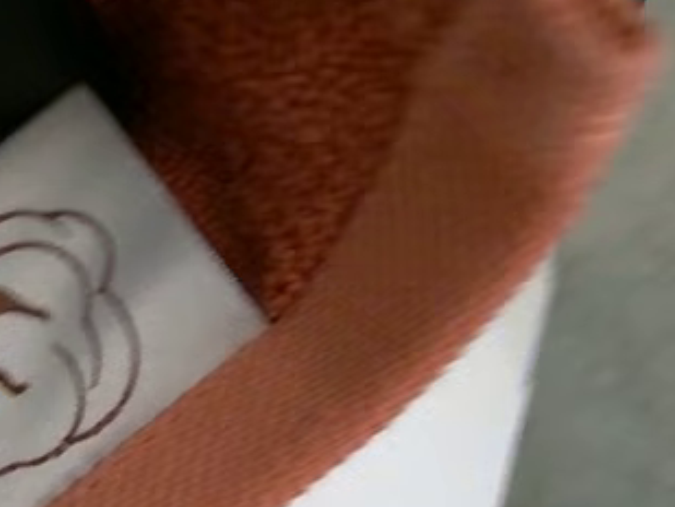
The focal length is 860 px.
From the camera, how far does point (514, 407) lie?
0.469m

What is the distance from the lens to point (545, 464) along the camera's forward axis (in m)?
0.743

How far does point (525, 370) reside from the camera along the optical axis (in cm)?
51.3

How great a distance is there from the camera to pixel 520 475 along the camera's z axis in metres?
0.758

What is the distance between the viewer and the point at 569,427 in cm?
72.0
